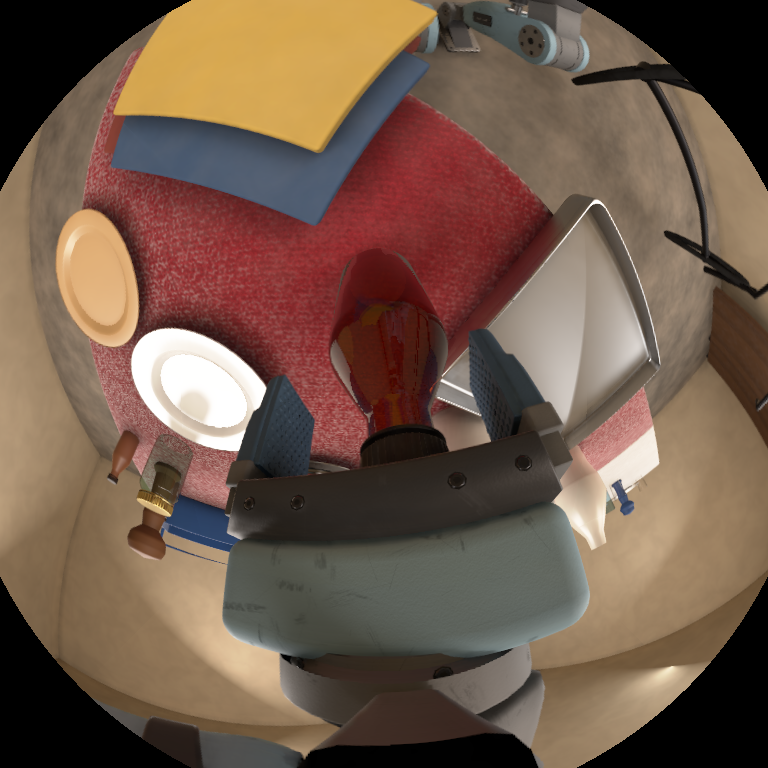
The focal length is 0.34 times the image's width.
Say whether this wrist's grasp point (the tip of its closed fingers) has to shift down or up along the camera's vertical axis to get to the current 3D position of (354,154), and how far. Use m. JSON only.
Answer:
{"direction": "up", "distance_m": 0.135}

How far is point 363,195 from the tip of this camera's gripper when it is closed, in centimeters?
14.5

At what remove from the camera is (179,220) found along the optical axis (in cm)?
14.3

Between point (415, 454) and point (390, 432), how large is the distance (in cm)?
1.2

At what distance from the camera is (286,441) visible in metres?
0.11

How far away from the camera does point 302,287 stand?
209 mm

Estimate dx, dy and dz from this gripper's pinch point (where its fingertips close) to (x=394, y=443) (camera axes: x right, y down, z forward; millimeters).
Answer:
(4, 20, -54)

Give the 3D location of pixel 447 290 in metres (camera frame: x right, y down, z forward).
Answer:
(0.058, -0.085, 0.221)

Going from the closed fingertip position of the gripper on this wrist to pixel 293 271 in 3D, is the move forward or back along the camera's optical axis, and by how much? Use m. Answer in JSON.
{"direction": "forward", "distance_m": 0.066}

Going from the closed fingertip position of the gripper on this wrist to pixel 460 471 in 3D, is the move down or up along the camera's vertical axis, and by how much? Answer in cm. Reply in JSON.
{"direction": "down", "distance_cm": 2.4}

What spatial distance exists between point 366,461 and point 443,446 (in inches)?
1.00

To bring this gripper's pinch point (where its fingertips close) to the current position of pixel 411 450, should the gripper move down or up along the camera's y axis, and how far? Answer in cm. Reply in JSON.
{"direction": "down", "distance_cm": 2.1}

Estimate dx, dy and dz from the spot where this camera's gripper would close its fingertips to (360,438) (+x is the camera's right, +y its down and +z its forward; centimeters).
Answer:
(-3.3, 8.0, 23.4)

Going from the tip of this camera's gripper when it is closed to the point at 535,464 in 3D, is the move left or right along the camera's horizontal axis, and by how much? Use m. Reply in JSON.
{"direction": "right", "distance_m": 0.039}

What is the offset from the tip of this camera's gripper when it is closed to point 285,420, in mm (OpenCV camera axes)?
(-45, 19, -17)

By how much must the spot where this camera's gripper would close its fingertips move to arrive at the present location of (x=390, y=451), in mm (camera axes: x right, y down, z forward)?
(3, 22, -55)

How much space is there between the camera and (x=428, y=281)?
215mm

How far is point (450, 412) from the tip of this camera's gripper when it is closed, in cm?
21.0

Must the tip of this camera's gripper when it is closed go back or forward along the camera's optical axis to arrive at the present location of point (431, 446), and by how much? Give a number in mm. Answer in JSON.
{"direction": "back", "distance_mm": 54}
